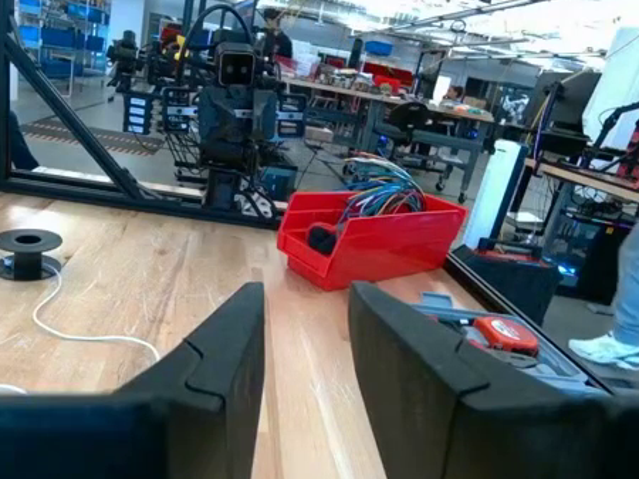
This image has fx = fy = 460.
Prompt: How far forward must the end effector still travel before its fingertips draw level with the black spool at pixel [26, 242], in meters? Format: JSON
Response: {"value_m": 0.345}

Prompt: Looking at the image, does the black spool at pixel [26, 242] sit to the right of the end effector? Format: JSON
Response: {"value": false}

